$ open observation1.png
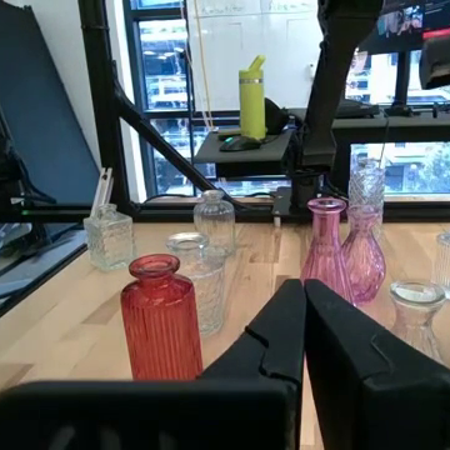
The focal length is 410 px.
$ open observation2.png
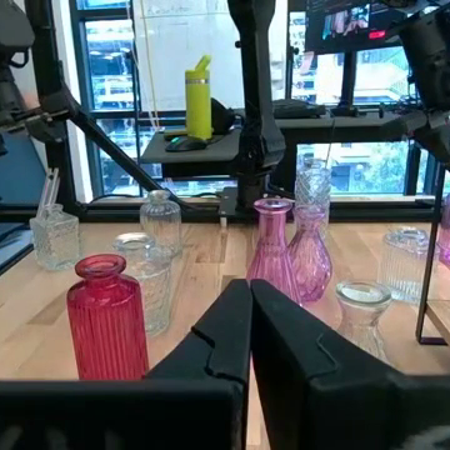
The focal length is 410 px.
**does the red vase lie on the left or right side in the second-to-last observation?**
Left

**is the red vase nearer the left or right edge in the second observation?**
Left

